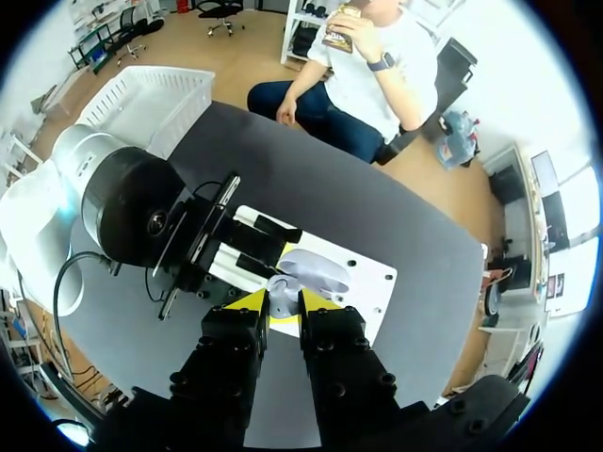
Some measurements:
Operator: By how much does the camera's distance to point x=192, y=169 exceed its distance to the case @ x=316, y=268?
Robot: 196 millimeters
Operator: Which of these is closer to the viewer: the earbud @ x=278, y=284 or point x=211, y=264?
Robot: the earbud @ x=278, y=284
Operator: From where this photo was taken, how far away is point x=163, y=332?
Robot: 238 millimeters
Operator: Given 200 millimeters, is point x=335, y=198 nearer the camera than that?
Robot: no
